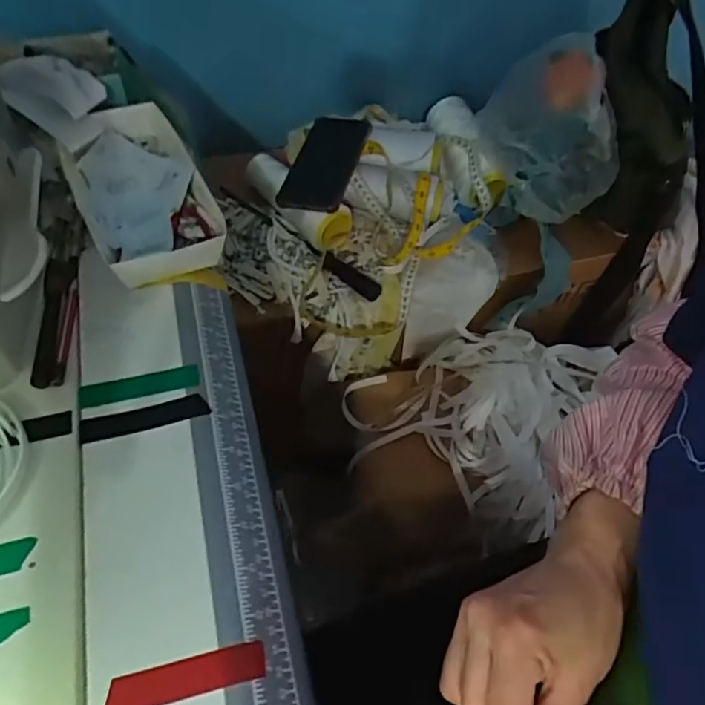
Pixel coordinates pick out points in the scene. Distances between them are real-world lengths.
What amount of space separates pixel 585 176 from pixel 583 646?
53.5cm

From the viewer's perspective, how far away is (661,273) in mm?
784

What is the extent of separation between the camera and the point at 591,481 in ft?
1.145

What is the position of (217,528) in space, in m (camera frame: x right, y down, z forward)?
(-0.077, 0.101, 0.321)

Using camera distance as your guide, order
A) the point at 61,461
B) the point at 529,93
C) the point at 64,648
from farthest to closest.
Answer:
1. the point at 529,93
2. the point at 61,461
3. the point at 64,648

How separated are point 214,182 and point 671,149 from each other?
1.918 feet

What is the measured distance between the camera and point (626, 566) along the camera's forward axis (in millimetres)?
309

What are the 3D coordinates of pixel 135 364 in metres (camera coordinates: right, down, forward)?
(-0.149, 0.008, 0.387)

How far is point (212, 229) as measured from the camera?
1.448 feet

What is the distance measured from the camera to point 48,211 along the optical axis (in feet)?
1.536

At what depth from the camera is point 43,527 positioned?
12.56 inches

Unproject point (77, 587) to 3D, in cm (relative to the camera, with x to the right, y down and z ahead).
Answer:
(-14.7, 12.6, 30.1)

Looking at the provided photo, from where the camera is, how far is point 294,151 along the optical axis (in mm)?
799

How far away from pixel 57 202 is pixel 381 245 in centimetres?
36.6

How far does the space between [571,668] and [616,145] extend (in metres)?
0.576

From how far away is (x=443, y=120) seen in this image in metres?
0.809

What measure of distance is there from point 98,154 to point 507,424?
19.96 inches

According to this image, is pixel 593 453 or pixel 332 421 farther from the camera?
pixel 332 421

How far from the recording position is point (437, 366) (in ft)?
2.526

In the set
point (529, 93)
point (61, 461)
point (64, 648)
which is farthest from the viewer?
point (529, 93)

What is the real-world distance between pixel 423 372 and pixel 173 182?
1.355ft

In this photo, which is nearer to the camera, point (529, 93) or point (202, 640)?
point (202, 640)

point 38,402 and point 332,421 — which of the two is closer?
point 38,402
